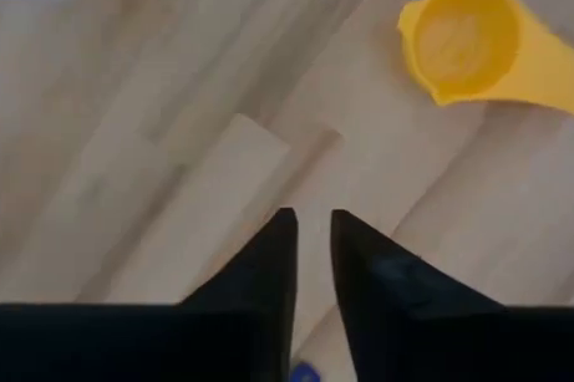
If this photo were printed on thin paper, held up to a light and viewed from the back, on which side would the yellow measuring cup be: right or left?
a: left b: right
a
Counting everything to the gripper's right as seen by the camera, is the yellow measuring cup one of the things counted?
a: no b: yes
b
